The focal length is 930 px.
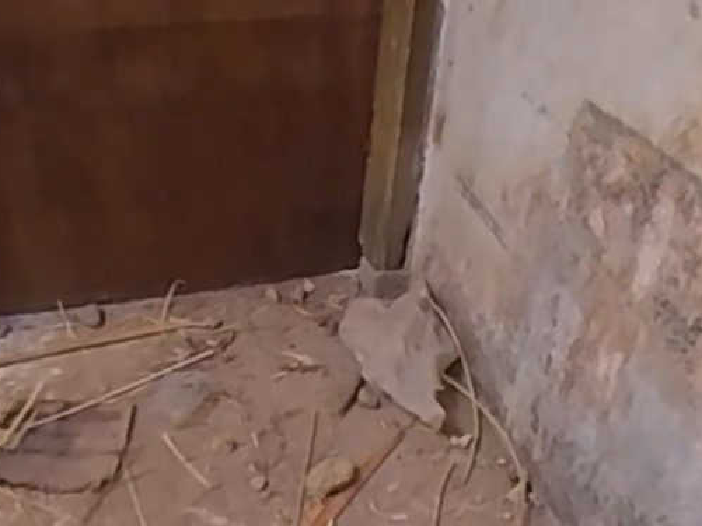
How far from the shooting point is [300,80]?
1498 millimetres

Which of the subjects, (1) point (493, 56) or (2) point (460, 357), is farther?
(2) point (460, 357)

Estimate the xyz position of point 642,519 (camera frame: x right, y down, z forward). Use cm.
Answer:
(34.7, 30.6, 109.8)

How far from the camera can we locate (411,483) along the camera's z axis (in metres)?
1.315

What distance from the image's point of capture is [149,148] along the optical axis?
145.6 cm

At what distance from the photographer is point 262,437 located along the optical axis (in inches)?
54.25

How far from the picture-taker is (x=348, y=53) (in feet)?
4.879

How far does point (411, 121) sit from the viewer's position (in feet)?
5.197

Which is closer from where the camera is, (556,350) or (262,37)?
(556,350)

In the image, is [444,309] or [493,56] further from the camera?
[444,309]

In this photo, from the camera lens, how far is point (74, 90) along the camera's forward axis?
1.316 m

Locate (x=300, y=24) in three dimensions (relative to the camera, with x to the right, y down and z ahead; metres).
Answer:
(-0.077, -0.365, 1.420)

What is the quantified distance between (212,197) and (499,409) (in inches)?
23.01

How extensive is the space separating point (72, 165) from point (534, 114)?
69.4cm

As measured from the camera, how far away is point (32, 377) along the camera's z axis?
1417 mm

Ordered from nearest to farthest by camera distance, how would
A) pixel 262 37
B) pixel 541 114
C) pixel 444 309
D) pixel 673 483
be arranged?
1. pixel 673 483
2. pixel 541 114
3. pixel 262 37
4. pixel 444 309

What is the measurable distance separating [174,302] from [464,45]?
2.131 ft

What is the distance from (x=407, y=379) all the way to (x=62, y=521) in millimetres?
525

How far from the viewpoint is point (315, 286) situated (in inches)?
66.17

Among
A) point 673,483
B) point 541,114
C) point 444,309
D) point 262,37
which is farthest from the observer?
point 444,309

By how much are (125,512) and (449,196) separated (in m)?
0.700

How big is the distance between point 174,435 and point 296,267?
43.0 centimetres

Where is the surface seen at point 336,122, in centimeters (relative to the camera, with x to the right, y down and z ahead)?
(-2.4, -23.7, 156.4)
